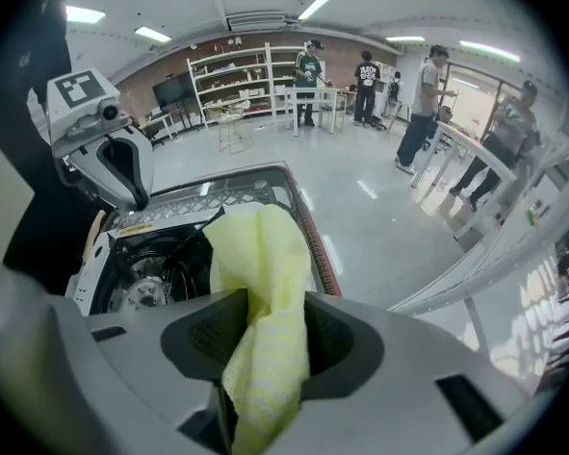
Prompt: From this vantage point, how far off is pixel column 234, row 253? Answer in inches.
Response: 4.2 in

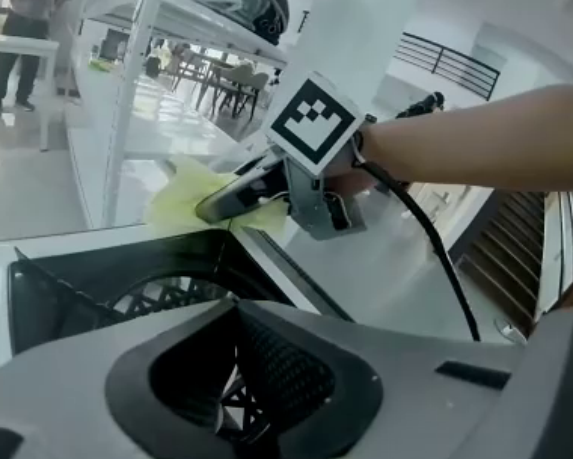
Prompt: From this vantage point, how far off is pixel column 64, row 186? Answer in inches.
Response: 36.4 in

